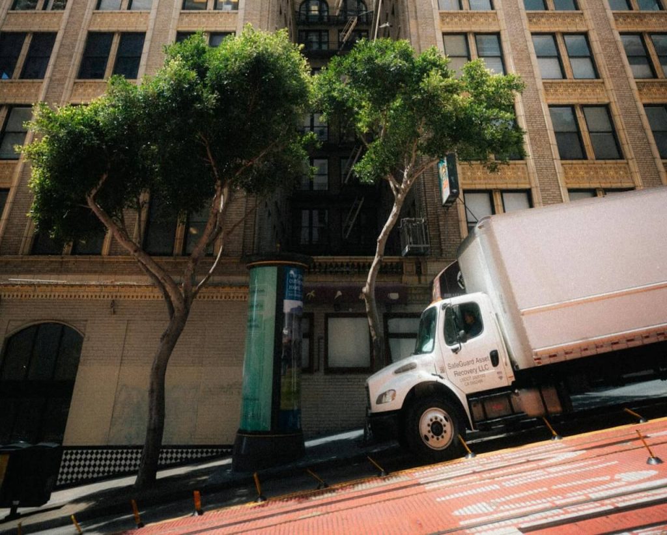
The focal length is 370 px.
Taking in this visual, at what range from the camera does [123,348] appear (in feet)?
43.5

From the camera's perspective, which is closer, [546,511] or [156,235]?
[546,511]

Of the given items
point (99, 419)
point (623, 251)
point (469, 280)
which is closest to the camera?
point (623, 251)

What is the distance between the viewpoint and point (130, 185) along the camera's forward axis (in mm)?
10914

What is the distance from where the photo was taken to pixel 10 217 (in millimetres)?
14727

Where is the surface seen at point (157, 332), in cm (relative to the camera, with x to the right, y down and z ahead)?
(-640, 238, 1344)

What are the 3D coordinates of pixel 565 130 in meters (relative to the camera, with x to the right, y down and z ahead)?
(10.13, -6.00, 16.19)

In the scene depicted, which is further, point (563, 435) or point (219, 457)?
point (219, 457)

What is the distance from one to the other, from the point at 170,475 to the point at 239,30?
18.2 meters

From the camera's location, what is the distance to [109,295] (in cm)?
1370

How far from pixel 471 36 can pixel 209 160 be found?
1454 centimetres

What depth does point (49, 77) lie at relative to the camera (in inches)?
651

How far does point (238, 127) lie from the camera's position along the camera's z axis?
33.6 ft

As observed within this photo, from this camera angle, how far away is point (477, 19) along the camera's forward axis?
58.0ft

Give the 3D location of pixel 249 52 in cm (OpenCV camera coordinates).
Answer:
(-224, -576, 991)

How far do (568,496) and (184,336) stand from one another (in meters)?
12.2

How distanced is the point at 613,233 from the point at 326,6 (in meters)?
30.0

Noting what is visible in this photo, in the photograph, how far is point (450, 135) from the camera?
1062 centimetres

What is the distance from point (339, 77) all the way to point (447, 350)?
32.0 feet

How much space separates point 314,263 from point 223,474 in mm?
7638

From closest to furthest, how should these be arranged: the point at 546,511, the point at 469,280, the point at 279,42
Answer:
1. the point at 546,511
2. the point at 469,280
3. the point at 279,42

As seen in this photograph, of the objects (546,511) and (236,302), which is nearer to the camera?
(546,511)

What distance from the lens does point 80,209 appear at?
1097cm
